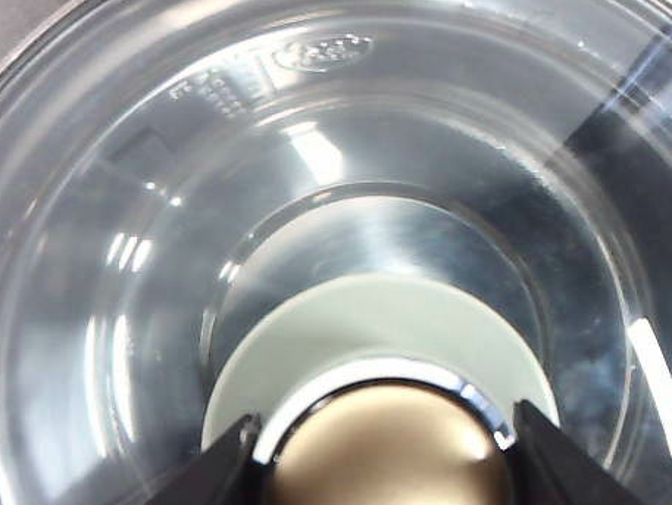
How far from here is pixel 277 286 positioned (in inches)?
10.38

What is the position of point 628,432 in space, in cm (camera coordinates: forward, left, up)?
(22.1, -10.0, -6.2)

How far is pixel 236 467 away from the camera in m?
0.102

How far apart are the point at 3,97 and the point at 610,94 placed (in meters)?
0.152

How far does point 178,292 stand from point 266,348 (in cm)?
12.5

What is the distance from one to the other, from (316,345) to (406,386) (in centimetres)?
2.3

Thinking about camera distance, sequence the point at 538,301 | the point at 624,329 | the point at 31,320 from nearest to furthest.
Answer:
the point at 31,320 → the point at 624,329 → the point at 538,301

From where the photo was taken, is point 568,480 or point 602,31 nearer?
point 568,480

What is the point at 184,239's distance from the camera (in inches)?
9.40

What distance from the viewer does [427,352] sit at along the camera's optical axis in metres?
0.119

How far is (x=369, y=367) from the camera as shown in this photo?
0.350ft

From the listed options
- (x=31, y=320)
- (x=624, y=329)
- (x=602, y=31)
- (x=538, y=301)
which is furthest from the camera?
(x=538, y=301)

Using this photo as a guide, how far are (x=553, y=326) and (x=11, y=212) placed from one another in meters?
0.187

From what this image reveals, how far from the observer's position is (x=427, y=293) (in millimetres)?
131

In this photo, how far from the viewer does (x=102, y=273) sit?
0.214 meters

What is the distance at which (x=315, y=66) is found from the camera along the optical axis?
19.5 cm

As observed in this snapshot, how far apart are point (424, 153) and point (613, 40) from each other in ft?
0.304

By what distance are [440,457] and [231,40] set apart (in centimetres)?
11.9

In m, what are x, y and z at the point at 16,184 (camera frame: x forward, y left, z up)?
(0.174, 0.078, 0.017)

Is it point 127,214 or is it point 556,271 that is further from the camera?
point 556,271

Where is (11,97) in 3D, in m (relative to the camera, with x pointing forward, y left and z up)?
(0.164, 0.075, 0.036)

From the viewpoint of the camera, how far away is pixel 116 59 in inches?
6.56
